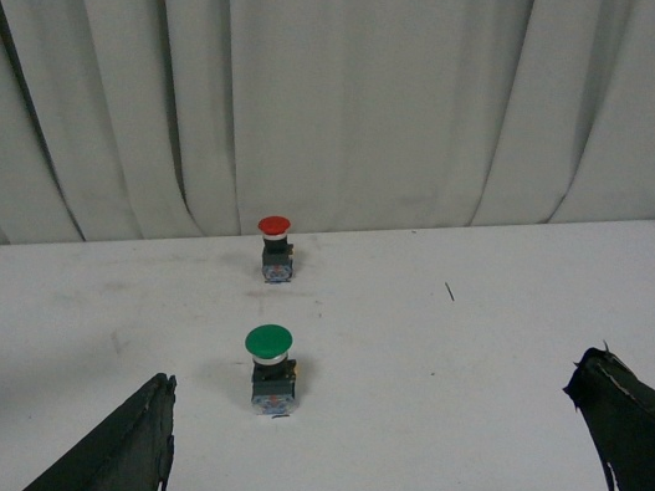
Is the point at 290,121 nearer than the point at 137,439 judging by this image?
No

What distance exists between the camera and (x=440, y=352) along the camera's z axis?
49.4 centimetres

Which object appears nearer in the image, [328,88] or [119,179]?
[328,88]

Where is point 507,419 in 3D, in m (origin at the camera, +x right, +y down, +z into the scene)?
(0.153, 0.148, 0.417)

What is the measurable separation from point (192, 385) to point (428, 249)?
36.7cm

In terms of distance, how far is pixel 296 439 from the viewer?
15.78 inches

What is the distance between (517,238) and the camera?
703mm

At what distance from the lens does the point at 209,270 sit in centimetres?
64.2

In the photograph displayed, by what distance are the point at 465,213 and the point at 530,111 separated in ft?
0.54

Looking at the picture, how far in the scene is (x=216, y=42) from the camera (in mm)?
564

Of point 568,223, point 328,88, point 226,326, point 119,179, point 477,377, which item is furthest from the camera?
point 568,223

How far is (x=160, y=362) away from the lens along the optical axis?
1.599 ft

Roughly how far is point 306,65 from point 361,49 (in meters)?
0.07

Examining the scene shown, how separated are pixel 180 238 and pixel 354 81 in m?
0.33

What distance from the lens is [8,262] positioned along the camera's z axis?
670mm

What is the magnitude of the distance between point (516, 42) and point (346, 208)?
29.0 cm

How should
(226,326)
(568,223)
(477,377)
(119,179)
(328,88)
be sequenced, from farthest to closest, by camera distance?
(568,223), (119,179), (328,88), (226,326), (477,377)

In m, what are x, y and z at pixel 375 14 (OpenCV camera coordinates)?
(0.053, -0.255, 0.555)

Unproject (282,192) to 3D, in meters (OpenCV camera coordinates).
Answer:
(-0.061, -0.073, 0.678)

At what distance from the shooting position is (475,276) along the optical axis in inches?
24.29

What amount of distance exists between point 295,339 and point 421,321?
14.0 centimetres

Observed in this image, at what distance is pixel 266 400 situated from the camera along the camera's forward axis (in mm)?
411
